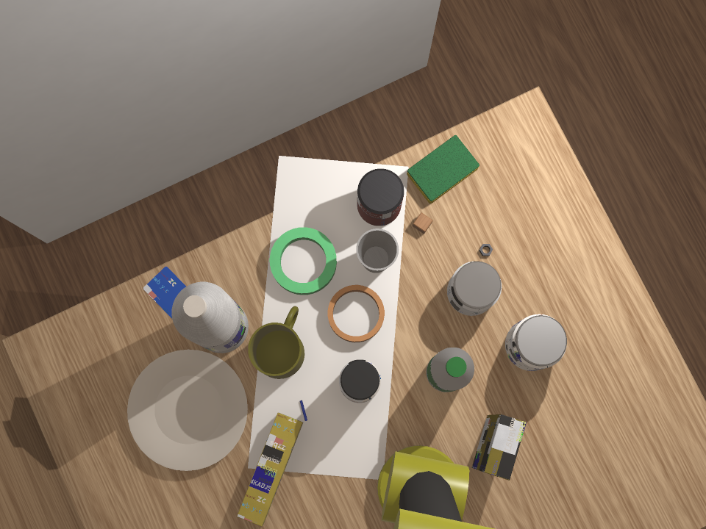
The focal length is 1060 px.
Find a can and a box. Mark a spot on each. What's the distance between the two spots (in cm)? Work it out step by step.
Can: at (379, 197), depth ≈ 166.8 cm
Box: at (498, 445), depth ≈ 156.0 cm
Difference across the image ≈ 41.1 cm
Depth difference = 166.8 - 156.0 = 10.8 cm
Straight-line distance = √(difference across the image² + depth difference²) = √(41.1² + 10.8²) = 42.5 cm
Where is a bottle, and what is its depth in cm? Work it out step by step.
Position in the image: (450, 369)
Edge pixels: (426, 369), (473, 369)
Apparent size = 473 - 426 = 47 px
Physical size ≈ 7.4 cm
Distance = focal length × physical size / apparent size = 1060 × 7.4 / 47 = 166.9 cm
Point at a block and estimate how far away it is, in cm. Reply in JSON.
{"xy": [422, 222], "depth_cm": 175.0}
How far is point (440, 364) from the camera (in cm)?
160.0
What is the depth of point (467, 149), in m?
1.765
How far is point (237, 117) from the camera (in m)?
2.309
